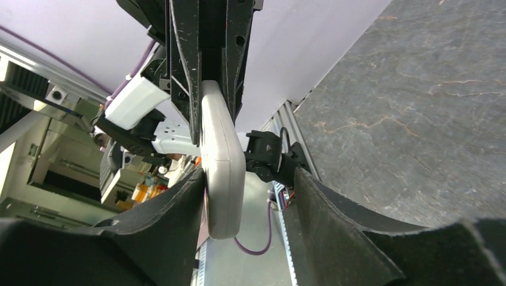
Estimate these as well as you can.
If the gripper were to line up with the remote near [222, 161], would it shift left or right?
Left.
